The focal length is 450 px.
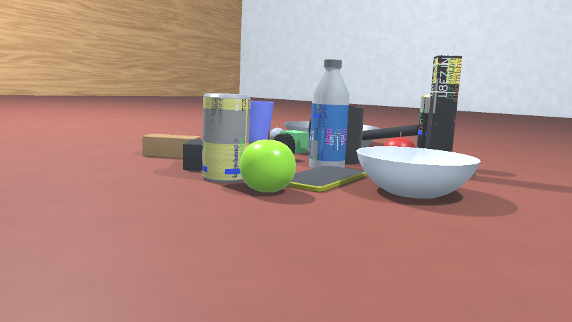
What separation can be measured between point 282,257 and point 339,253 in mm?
50

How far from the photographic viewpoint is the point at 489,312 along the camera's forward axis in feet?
0.956

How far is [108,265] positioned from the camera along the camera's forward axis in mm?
338

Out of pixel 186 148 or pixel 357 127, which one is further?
pixel 357 127

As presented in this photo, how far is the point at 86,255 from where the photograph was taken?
35.4cm

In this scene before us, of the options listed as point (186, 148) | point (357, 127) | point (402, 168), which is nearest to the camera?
point (402, 168)

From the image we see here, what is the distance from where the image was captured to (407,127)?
91.4 cm

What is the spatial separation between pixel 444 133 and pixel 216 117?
387 mm

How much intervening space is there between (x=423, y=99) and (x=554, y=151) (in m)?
0.598

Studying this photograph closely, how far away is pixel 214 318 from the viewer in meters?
0.268

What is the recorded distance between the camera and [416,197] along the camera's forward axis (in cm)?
59.2

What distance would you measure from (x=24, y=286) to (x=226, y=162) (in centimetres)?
34.9

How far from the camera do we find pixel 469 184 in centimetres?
70.1

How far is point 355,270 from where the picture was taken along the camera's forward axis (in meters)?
0.350

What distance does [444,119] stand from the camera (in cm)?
75.4

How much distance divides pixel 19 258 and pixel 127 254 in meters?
0.077

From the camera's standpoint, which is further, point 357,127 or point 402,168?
point 357,127

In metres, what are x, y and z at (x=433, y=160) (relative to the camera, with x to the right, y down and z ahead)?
(0.222, -0.001, 0.683)

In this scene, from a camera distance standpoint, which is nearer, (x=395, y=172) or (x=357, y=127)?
(x=395, y=172)

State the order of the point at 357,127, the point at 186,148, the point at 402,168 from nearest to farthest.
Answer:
the point at 402,168 < the point at 186,148 < the point at 357,127

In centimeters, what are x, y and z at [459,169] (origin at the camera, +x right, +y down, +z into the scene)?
(21.1, 1.0, 55.1)

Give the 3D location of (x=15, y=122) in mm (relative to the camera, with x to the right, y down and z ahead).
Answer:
(-759, -108, 1279)

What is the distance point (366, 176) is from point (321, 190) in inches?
6.11
